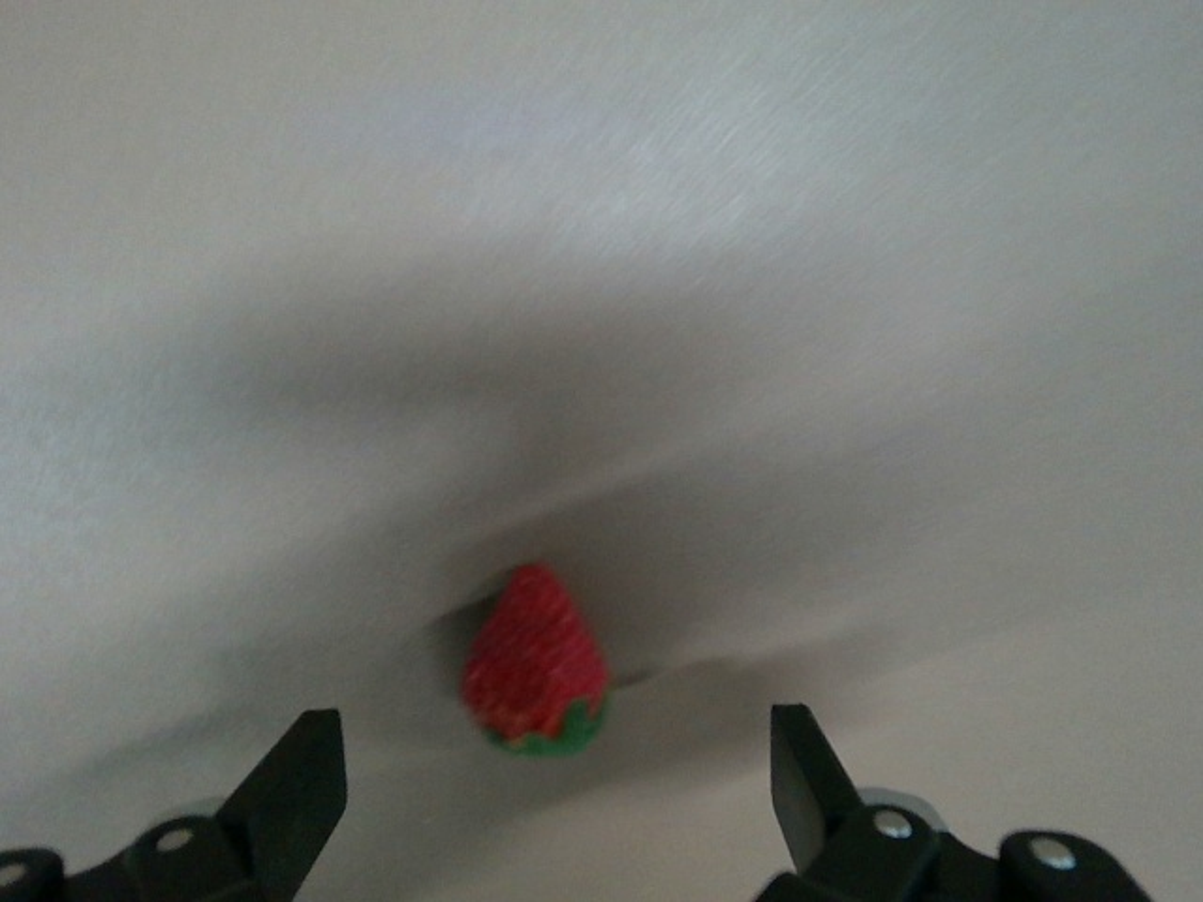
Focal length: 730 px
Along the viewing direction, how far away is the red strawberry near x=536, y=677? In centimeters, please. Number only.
14.6
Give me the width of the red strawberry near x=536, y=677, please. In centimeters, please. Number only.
2.9
